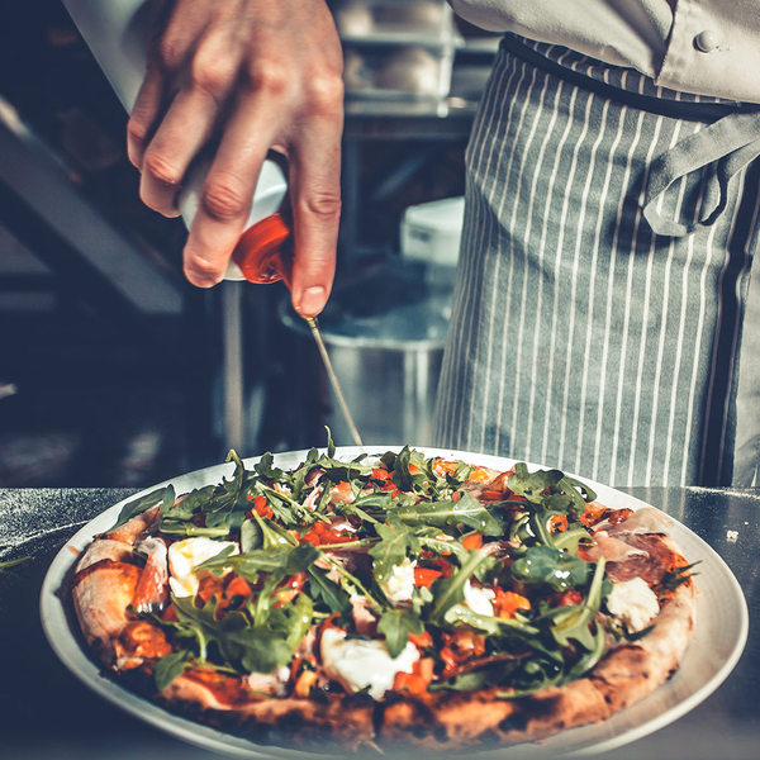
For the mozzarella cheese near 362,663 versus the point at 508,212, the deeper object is the point at 508,212.
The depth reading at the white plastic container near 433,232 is 148.5 cm.
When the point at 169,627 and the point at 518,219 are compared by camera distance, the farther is the point at 518,219.
